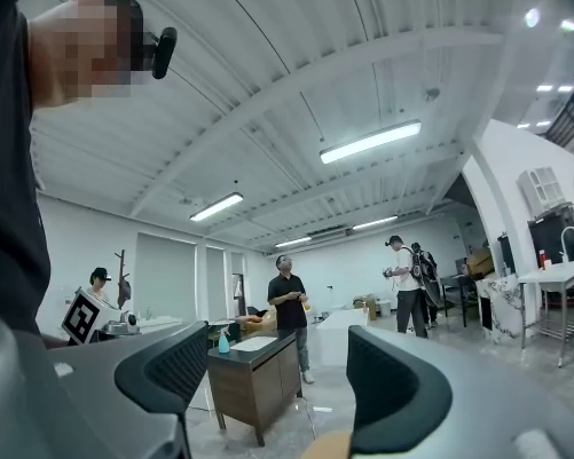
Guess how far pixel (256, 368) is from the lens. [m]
0.98 meters or so.
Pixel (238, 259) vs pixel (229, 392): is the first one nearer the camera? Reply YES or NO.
NO
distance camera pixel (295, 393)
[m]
About 1.26 meters.
